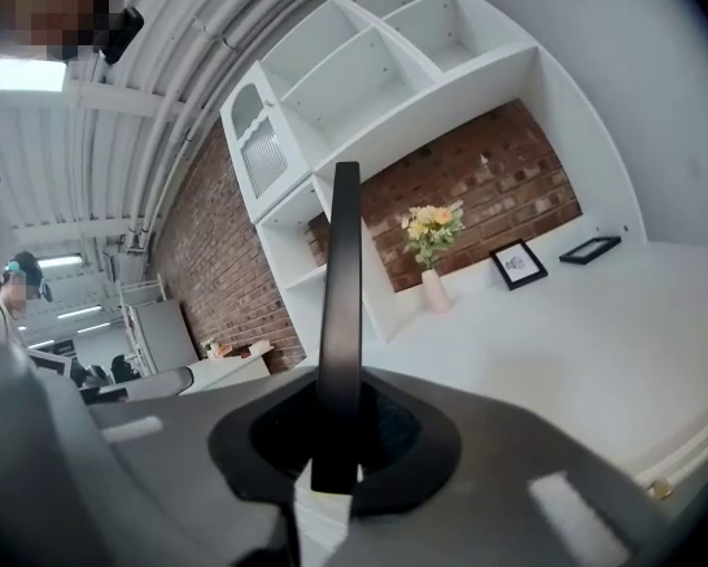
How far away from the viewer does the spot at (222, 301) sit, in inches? 53.2
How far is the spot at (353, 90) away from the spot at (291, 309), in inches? 31.9
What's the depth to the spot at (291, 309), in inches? 24.3
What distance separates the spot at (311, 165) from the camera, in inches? 18.8
